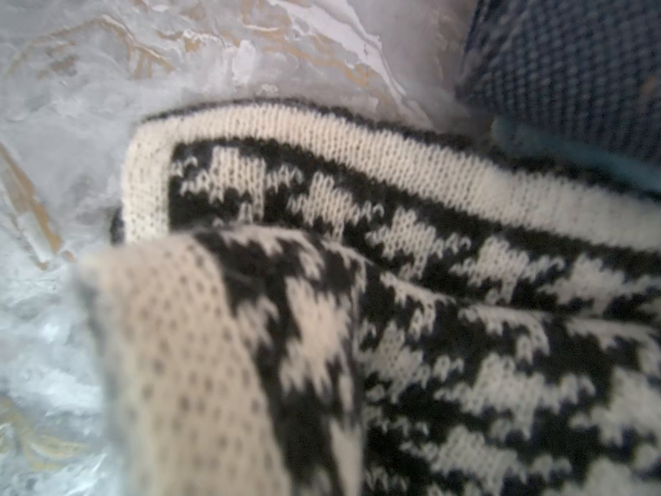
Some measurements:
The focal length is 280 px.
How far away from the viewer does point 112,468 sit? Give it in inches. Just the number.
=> 3.6
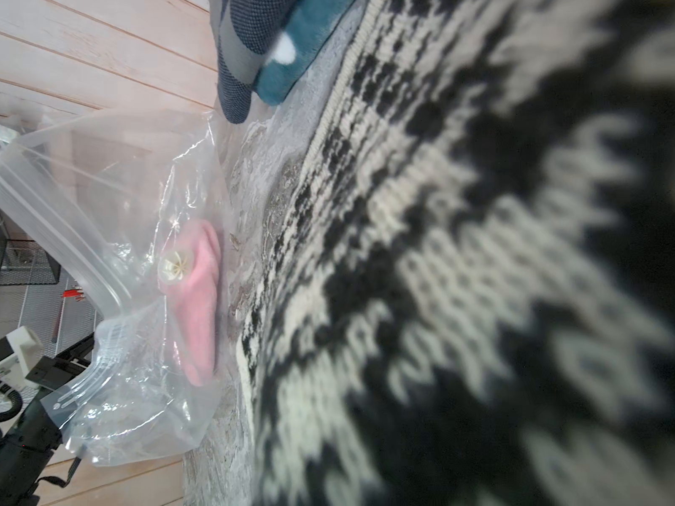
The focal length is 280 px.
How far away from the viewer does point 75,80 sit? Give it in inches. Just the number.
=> 17.0
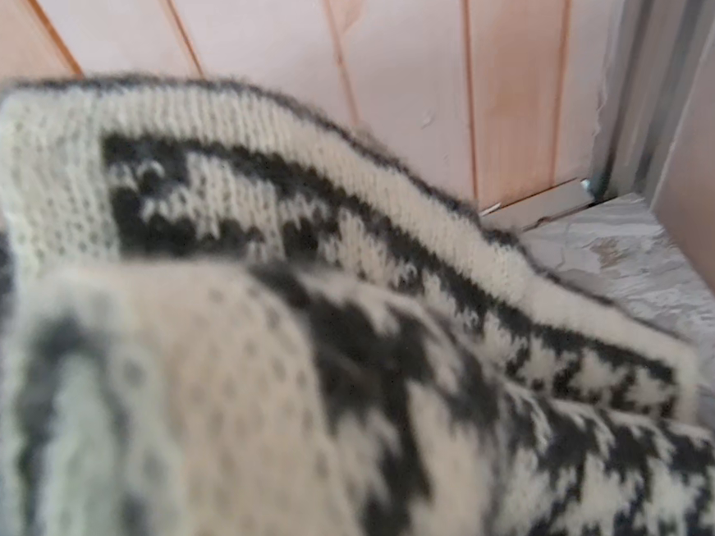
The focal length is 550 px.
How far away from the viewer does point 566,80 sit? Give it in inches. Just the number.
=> 11.9
